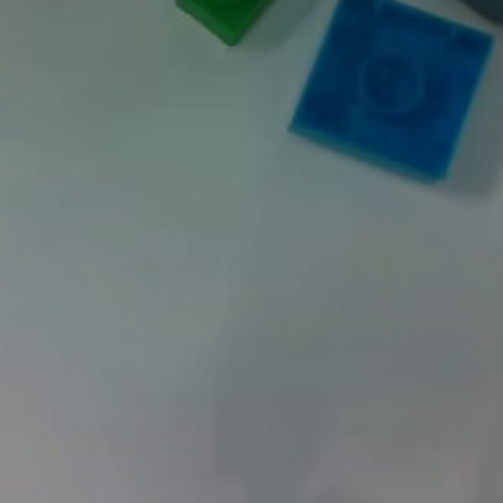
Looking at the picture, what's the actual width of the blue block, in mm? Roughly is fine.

Roughly 32 mm

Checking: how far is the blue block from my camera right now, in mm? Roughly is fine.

Roughly 202 mm

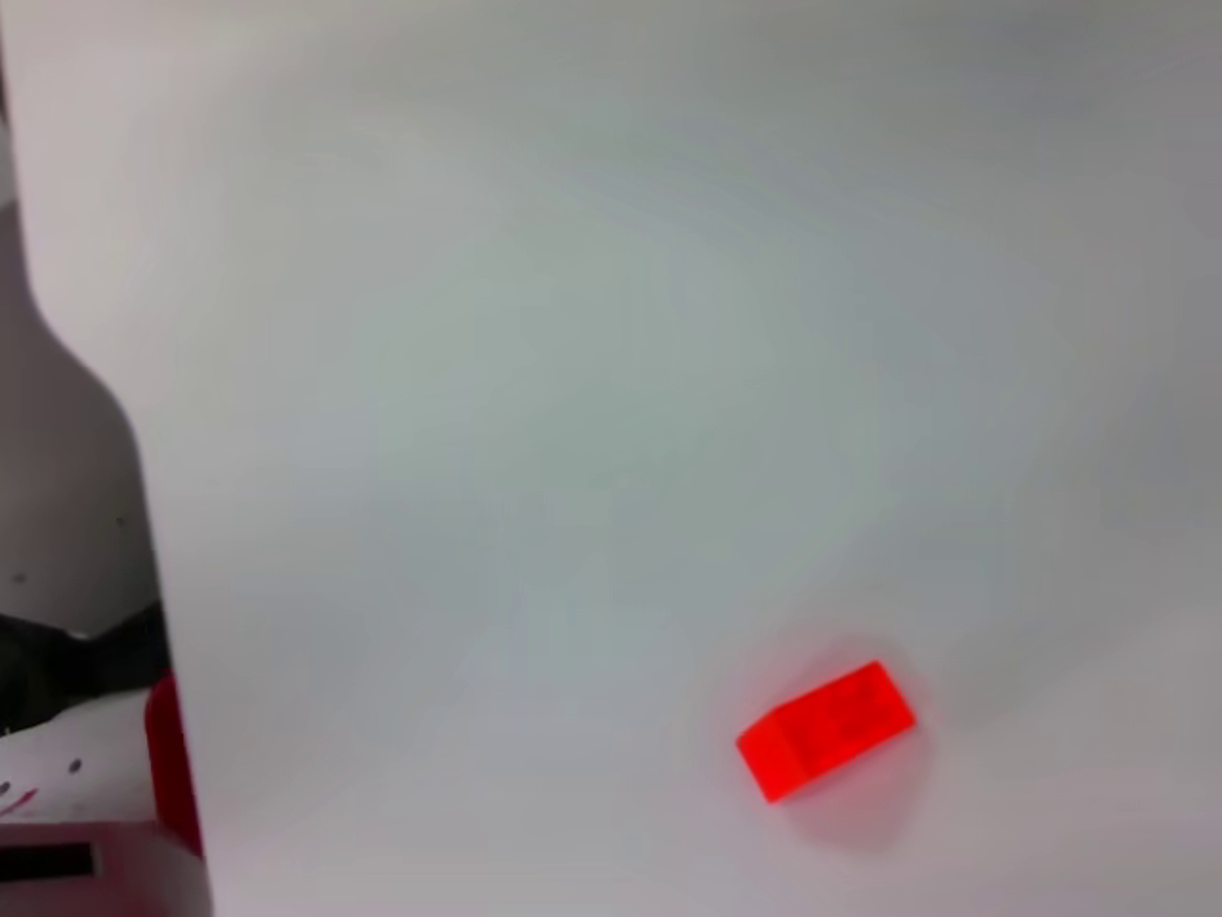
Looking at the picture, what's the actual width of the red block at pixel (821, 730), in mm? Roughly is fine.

Roughly 15 mm

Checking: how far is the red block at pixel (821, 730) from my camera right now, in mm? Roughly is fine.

Roughly 237 mm

